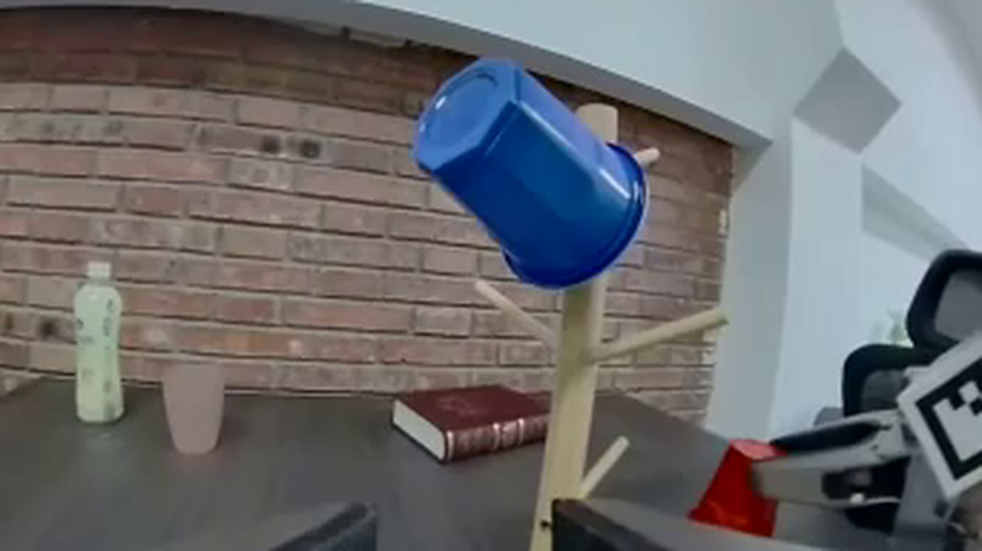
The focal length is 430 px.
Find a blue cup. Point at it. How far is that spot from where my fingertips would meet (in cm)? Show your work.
Where the fingertips would meet: at (488, 485), depth ≈ 11.0 cm
Blue cup: at (558, 193), depth ≈ 14.5 cm
Forward = object depth − fingertip depth = 14.5 − 11.0 = 3.5 cm
Right of the fingertips ≈ 2.6 cm
Down from the fingertips ≈ -8.6 cm
Distance = √(forward² + right² + down²) = √(3.5² + 2.6² + (-8.6)²) = 9.6 cm
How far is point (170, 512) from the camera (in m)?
0.341
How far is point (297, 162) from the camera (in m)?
0.731
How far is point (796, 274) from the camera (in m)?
0.905
